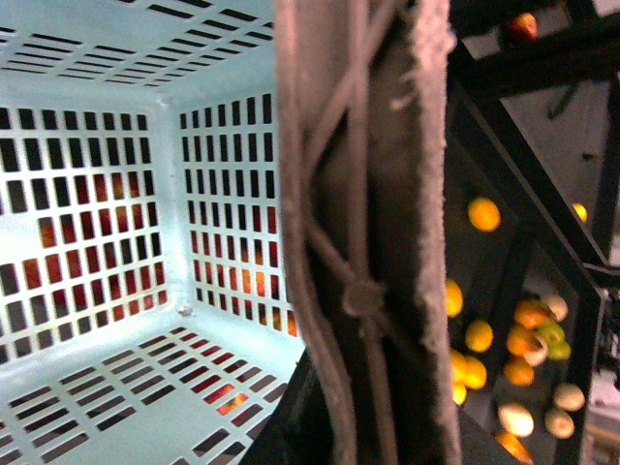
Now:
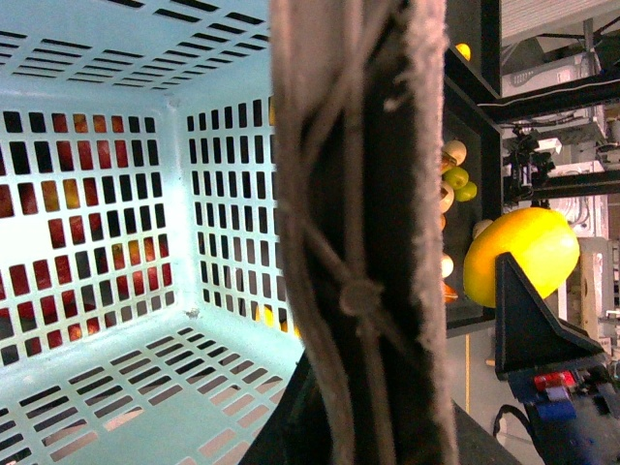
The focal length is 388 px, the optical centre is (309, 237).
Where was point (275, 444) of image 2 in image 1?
on the gripper
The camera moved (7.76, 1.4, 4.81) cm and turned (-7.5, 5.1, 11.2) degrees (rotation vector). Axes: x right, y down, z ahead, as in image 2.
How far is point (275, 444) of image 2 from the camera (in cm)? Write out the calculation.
Same point in image 1: it moves with the camera, so can't triangulate
Estimated depth ≈ 5.2 cm
